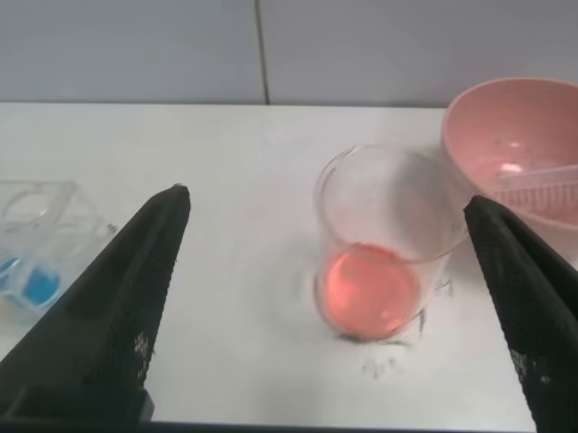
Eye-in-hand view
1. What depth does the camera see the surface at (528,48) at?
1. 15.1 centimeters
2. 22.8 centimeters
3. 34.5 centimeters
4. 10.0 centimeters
3
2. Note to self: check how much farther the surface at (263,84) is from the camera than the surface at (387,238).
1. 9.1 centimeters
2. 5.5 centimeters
1
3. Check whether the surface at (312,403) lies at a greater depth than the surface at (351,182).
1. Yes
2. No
2
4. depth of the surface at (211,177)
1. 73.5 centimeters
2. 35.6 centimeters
2
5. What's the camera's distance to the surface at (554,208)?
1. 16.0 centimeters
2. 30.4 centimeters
2
